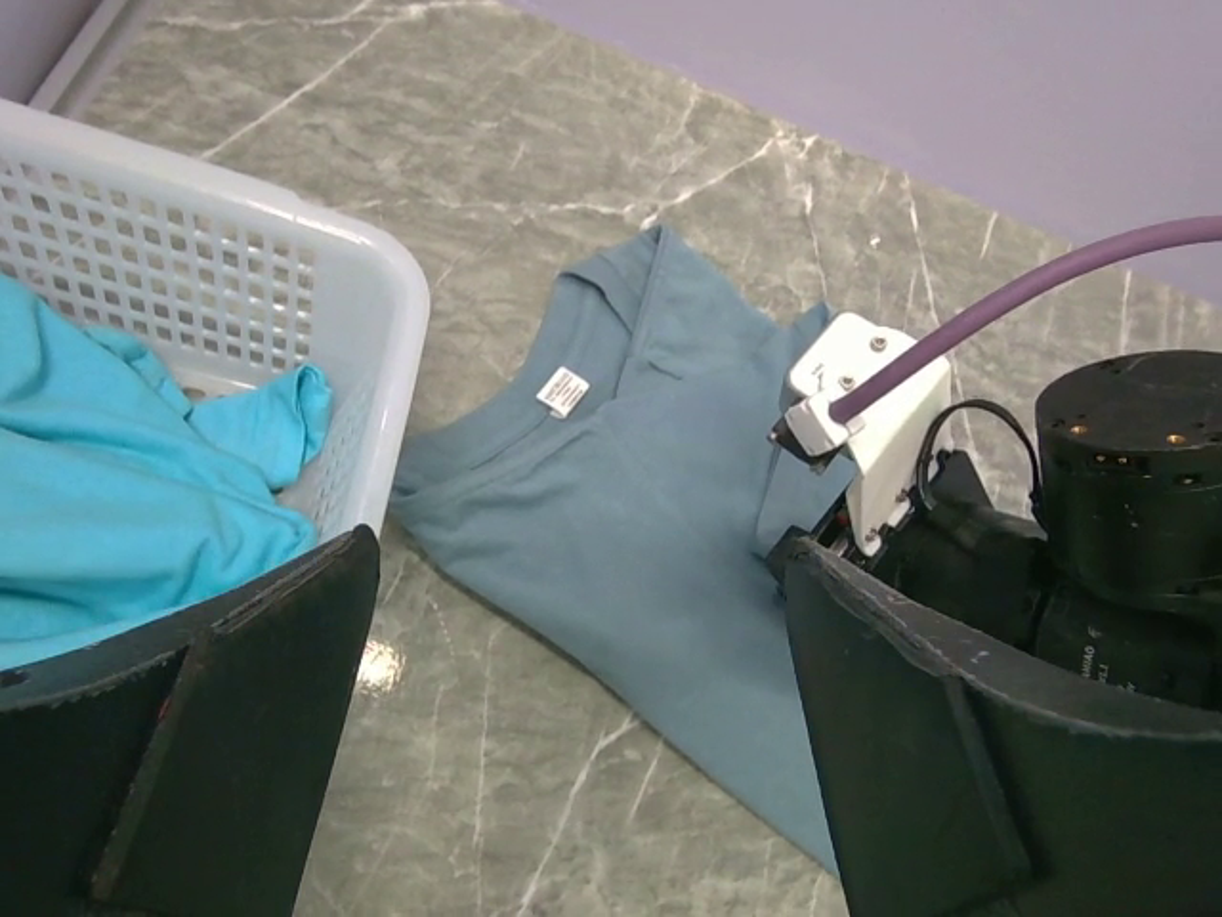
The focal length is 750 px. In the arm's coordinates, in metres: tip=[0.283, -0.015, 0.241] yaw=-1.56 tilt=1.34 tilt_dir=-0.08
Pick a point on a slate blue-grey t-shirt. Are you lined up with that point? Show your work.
Slate blue-grey t-shirt: pixel (617, 524)
Going straight down, the gripper lands at: (431, 702)
Offset right in the image ≈ 0.089 m
Offset up in the image ≈ 0.098 m
Image right, in the arm's axes = (cos(yaw), sin(yaw)) = (cos(-1.56), sin(-1.56)) = (0.011, -1.000)
Image up, in the arm's axes = (-sin(yaw), cos(yaw)) = (1.000, 0.011)
Move = offset right × image right + offset up × image up = 0.089 × (0.011, -1.000) + 0.098 × (1.000, 0.011) = (0.099, -0.088) m
Goal = tip + move = (0.283, -0.015) + (0.099, -0.088) = (0.382, -0.103) m
Length of the move = √(0.099² + (-0.088)²) = 0.132 m
Lined up (within 0.02 m)? 0.132 ≥ 0.02, so no
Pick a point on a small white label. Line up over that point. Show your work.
Small white label: pixel (566, 386)
Going straight down, the gripper lands at: (431, 702)
Offset right in the image ≈ 0.056 m
Offset up in the image ≈ 0.176 m
Image right, in the arm's axes = (cos(yaw), sin(yaw)) = (cos(-1.56), sin(-1.56)) = (0.011, -1.000)
Image up, in the arm's axes = (-sin(yaw), cos(yaw)) = (1.000, 0.011)
Move = offset right × image right + offset up × image up = 0.056 × (0.011, -1.000) + 0.176 × (1.000, 0.011) = (0.177, -0.054) m
Goal = tip + move = (0.283, -0.015) + (0.177, -0.054) = (0.460, -0.069) m
Length of the move = √(0.177² + (-0.054)²) = 0.185 m
Lined up before the move (within 0.02 m)? 0.185 ≥ 0.02, so no
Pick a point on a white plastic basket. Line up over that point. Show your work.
White plastic basket: pixel (249, 281)
Going straight down, the gripper lands at: (431, 702)
Offset right in the image ≈ -0.104 m
Offset up in the image ≈ 0.157 m
Image right, in the arm's axes = (cos(yaw), sin(yaw)) = (cos(-1.56), sin(-1.56)) = (0.011, -1.000)
Image up, in the arm's axes = (-sin(yaw), cos(yaw)) = (1.000, 0.011)
Move = offset right × image right + offset up × image up = -0.104 × (0.011, -1.000) + 0.157 × (1.000, 0.011) = (0.156, 0.106) m
Goal = tip + move = (0.283, -0.015) + (0.156, 0.106) = (0.439, 0.091) m
Length of the move = √(0.156² + 0.106²) = 0.189 m
Lined up before the move (within 0.02 m)? 0.189 ≥ 0.02, so no
